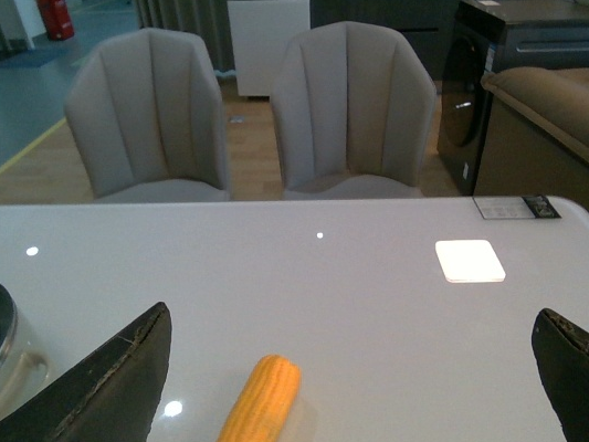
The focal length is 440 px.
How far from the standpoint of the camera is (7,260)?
2.340 ft

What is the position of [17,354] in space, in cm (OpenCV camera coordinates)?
(-23.4, 11.2, 37.9)

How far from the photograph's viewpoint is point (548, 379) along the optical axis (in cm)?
9.3

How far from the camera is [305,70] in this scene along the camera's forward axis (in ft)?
3.959

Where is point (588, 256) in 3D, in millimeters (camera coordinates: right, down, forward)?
(460, 56, 661)

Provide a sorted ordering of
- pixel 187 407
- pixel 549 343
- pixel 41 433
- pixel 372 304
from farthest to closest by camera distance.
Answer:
pixel 372 304, pixel 187 407, pixel 549 343, pixel 41 433

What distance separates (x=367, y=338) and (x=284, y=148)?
2.692 ft

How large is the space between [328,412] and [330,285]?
209mm

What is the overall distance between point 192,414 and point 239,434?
0.303 feet

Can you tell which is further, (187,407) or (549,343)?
(187,407)

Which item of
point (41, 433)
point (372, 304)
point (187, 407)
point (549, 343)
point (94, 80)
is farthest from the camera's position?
point (94, 80)

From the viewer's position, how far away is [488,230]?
0.729 metres

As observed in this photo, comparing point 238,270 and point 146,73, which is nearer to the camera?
point 238,270

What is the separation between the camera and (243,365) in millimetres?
508

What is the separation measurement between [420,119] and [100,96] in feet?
2.875

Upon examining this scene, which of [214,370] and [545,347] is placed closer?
[545,347]

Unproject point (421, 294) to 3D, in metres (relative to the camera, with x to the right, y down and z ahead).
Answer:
(0.177, 0.103, 0.605)

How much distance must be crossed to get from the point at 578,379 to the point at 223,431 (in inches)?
14.44

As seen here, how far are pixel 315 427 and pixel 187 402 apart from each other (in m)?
0.138

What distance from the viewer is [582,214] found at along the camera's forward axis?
2.492 feet

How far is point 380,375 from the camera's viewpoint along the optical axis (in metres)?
0.490

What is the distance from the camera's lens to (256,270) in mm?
670

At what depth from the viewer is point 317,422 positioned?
440 millimetres
